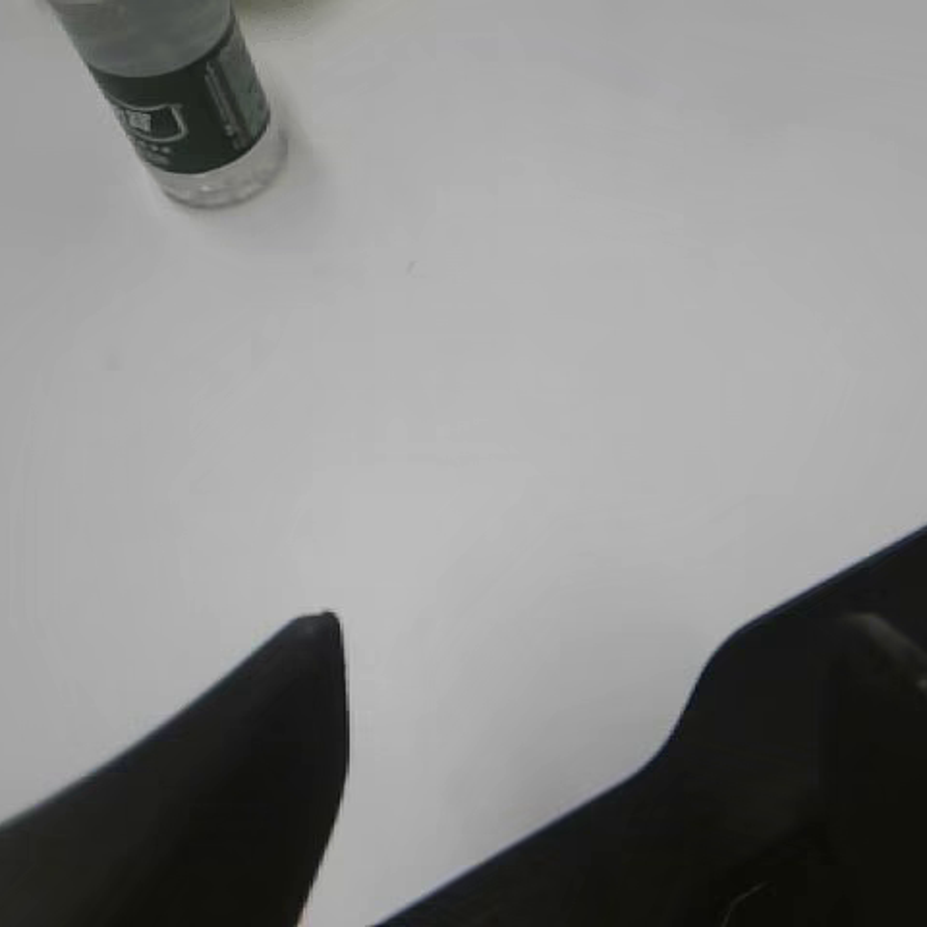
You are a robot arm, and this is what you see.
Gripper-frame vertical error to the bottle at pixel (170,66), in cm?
7.4 up
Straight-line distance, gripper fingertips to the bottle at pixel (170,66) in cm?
31.0
